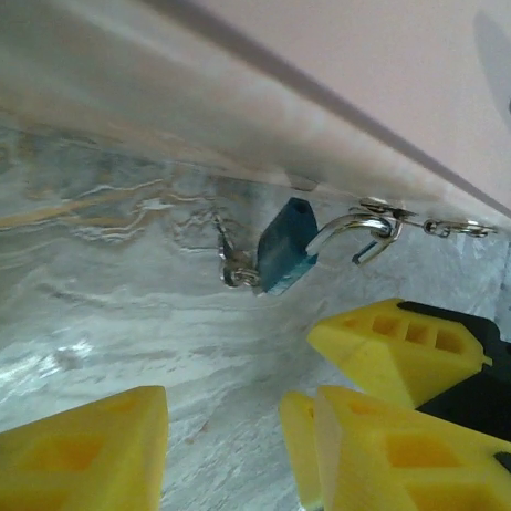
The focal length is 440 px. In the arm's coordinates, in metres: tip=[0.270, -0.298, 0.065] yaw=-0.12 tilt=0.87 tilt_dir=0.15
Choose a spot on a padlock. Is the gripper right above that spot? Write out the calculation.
Padlock: pixel (284, 261)
Going straight down, the gripper lands at: (108, 340)
Error right in the picture ≈ 0.048 m
Error up in the picture ≈ 0.018 m
Picture right, in the arm's axes = (cos(yaw), sin(yaw)) = (cos(-0.12), sin(-0.12)) = (0.993, -0.120)
Picture up, in the arm's axes = (-sin(yaw), cos(yaw)) = (0.120, 0.993)
Move = error right × picture right + error up × picture up = 0.048 × (0.993, -0.120) + 0.018 × (0.120, 0.993) = (0.050, 0.012) m
New position = tip + move = (0.270, -0.298) + (0.050, 0.012) = (0.320, -0.286) m
Distance to move = √(0.050² + 0.012²) = 0.051 m
Lined up (within 0.02 m)? 0.051 ≥ 0.02, so no
